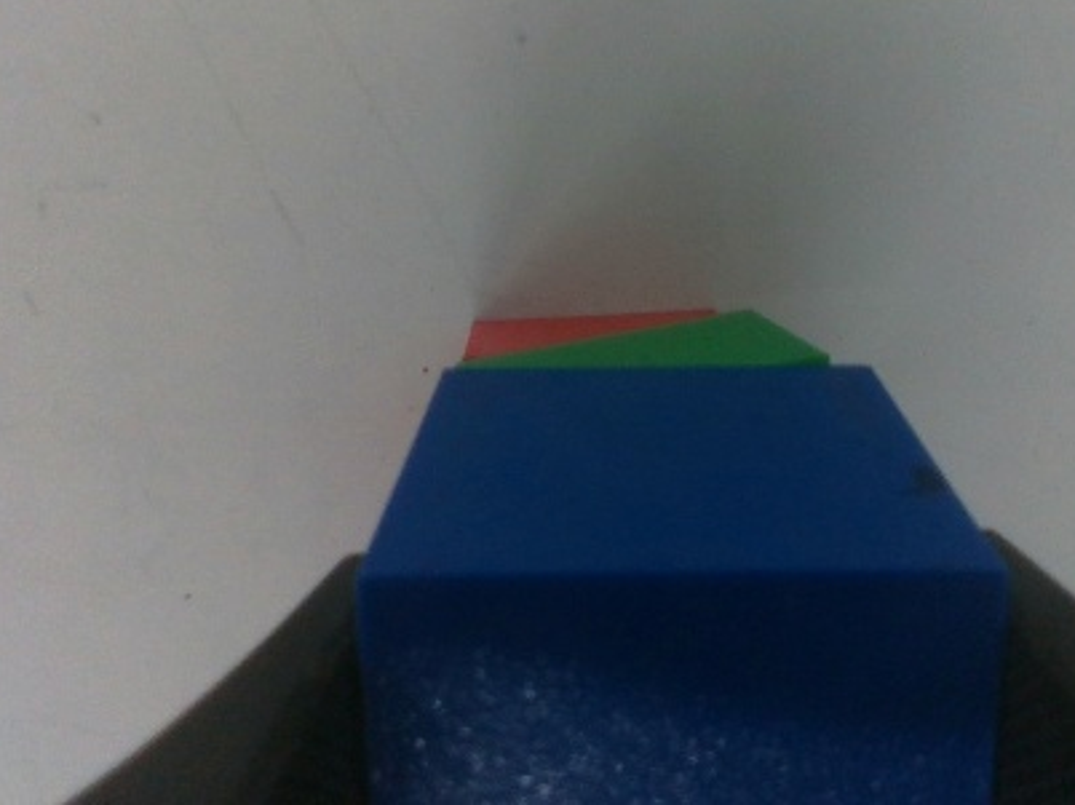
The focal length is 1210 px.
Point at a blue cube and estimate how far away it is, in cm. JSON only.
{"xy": [683, 579], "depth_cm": 9.9}
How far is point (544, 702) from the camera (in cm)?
9.6
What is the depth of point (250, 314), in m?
0.235
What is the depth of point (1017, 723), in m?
0.097
